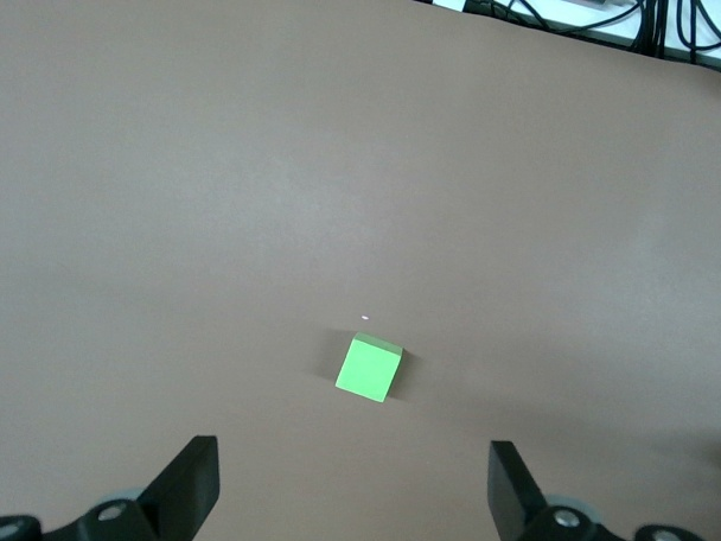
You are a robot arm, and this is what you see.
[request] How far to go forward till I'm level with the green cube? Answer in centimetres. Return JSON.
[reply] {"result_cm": 36.6}
